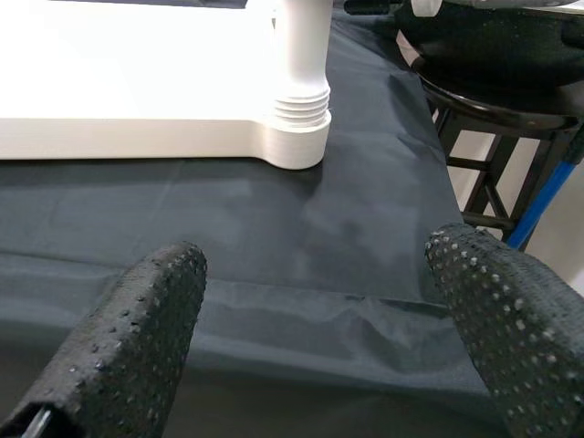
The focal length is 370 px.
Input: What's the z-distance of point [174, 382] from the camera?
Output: The camera is 76 millimetres from point [174, 382].
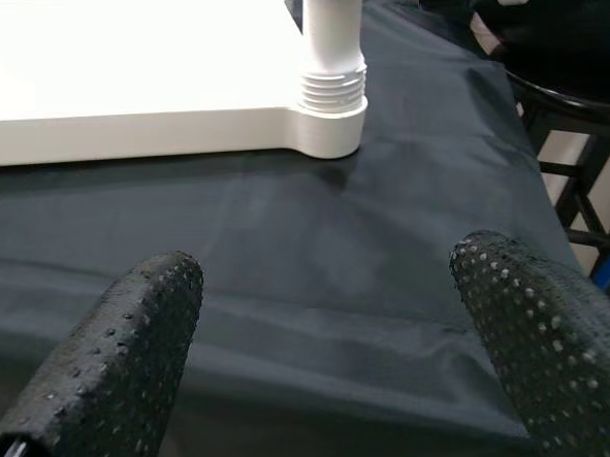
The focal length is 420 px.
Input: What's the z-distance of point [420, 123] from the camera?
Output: The camera is 371 millimetres from point [420, 123].
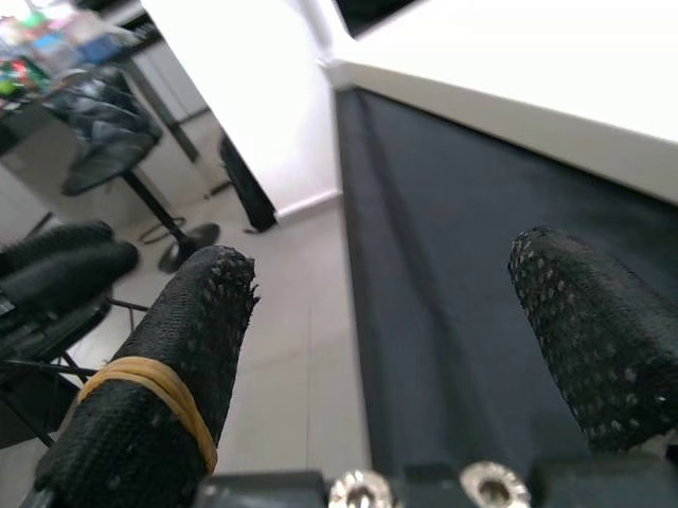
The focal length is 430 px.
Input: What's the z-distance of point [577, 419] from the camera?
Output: The camera is 76 millimetres from point [577, 419].
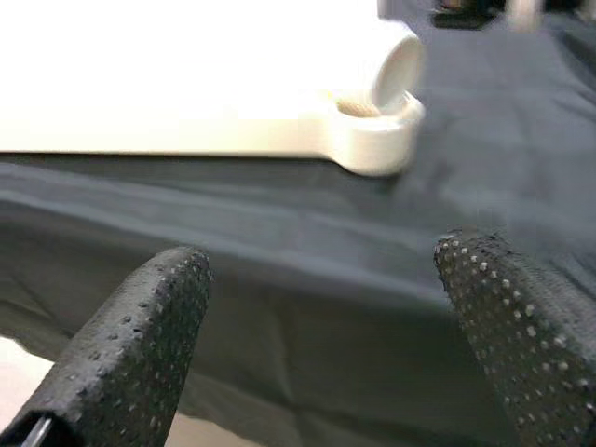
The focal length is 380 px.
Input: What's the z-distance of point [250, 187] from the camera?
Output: The camera is 248 millimetres from point [250, 187].
